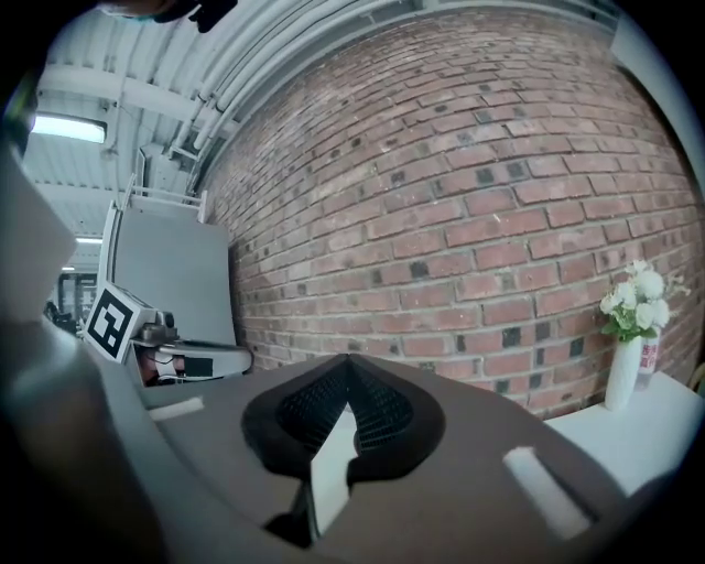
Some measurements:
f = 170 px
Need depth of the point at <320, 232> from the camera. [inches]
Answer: 19.6 inches
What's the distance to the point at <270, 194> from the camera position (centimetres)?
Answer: 64.1 centimetres
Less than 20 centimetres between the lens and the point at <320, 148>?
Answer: no
